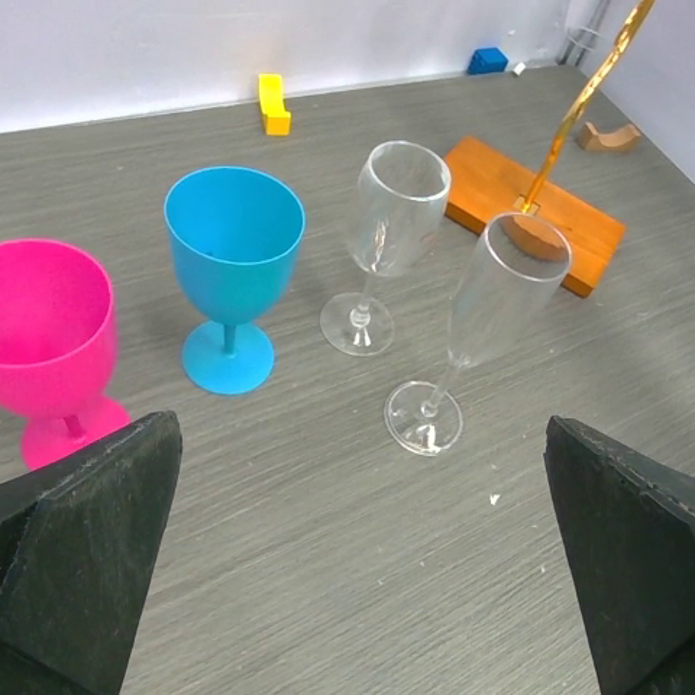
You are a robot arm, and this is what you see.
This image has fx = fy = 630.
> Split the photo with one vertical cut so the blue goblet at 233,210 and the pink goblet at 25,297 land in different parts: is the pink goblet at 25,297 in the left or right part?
left
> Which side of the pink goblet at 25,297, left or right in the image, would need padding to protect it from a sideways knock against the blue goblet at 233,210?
right
